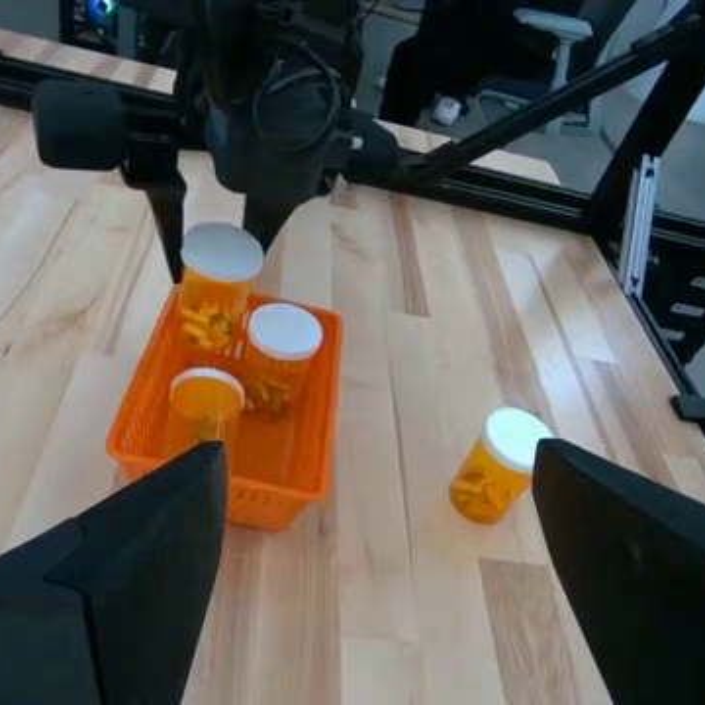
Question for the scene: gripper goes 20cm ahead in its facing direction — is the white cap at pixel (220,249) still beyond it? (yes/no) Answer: Yes.
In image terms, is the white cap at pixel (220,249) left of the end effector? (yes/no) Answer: Yes.
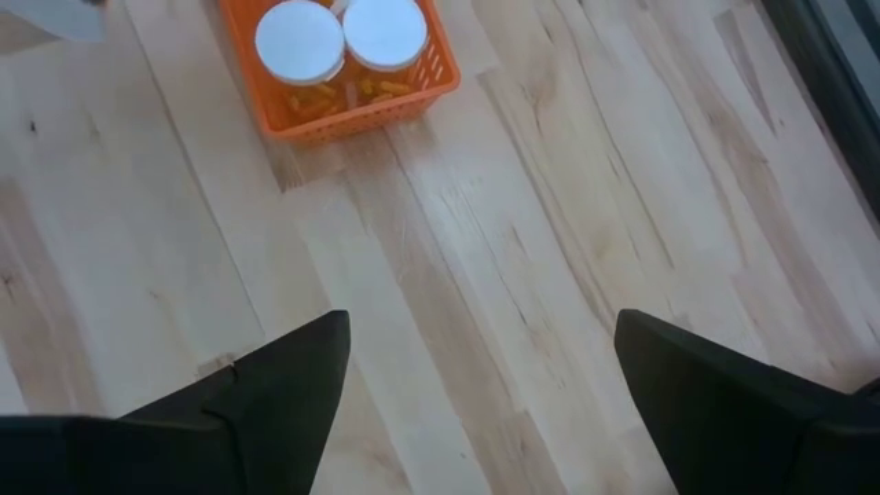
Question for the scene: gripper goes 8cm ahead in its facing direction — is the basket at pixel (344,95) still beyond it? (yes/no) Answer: Yes.
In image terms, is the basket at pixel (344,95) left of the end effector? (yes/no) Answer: Yes.
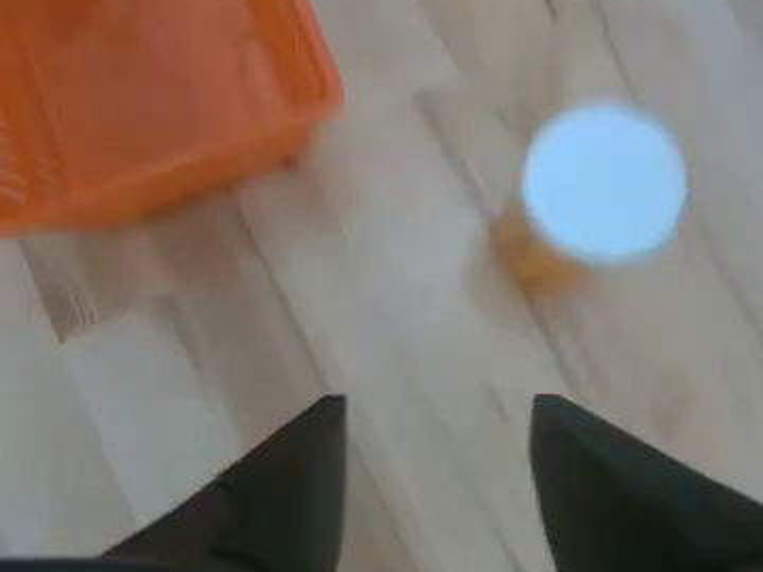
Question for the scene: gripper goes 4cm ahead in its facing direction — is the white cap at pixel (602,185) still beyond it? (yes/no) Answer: Yes.
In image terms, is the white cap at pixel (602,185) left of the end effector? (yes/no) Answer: No.
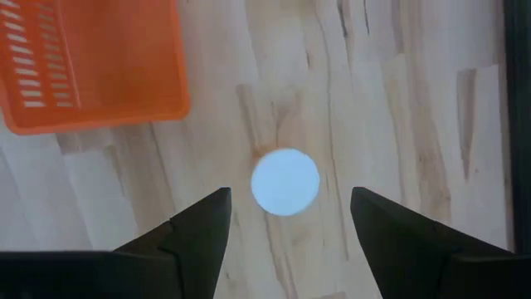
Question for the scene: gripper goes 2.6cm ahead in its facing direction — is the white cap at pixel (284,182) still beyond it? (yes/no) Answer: Yes.
